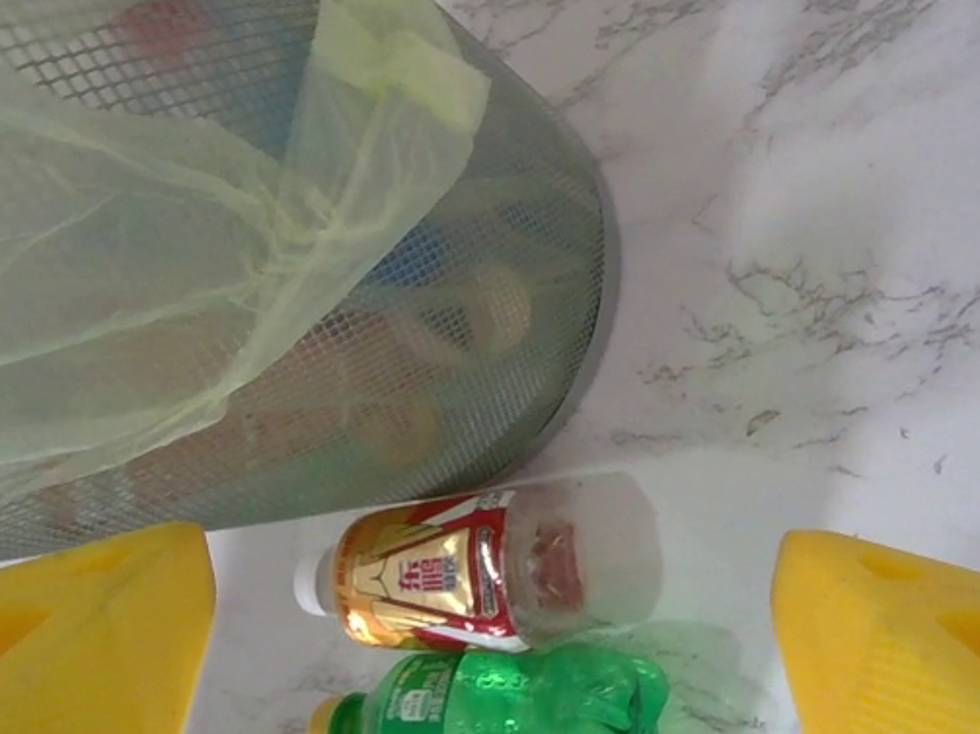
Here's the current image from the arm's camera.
1. The green bottle at <577, 686>: left or right of the hand? Answer in JSON.
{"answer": "right"}
2. What distance separates the green bottle at <577, 686> from the camera in cm? Answer in JSON.
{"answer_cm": 26.7}
3. For alignment with the green bottle at <577, 686>, how much vertical motion in the tool frame does the gripper need in cm? Answer in JSON. Count up as positive.
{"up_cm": -17.1}
